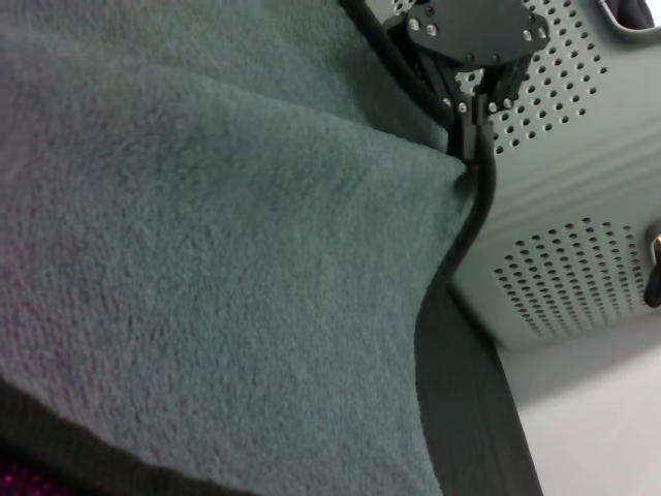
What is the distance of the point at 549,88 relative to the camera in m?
0.37

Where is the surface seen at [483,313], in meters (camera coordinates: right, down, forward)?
(0.108, 0.047, 0.460)

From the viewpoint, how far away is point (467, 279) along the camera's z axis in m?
0.42

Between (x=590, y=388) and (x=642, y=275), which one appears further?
(x=590, y=388)

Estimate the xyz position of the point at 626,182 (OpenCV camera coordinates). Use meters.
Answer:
(0.167, -0.039, 0.364)

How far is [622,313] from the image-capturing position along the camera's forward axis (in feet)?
1.60

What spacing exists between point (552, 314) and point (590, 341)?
108mm

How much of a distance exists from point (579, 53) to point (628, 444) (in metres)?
0.32

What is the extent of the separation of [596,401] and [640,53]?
0.985 ft

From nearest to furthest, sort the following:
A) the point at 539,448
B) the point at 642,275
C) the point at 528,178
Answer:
the point at 528,178
the point at 642,275
the point at 539,448

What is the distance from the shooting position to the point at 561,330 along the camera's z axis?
0.50 meters

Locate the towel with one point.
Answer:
(208, 228)

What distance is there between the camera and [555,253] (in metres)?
0.40

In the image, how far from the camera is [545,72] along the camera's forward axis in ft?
1.24

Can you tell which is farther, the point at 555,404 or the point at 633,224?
the point at 555,404

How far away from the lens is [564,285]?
433 millimetres

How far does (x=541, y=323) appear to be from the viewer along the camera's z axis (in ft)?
1.58

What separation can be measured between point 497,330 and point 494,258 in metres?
0.10
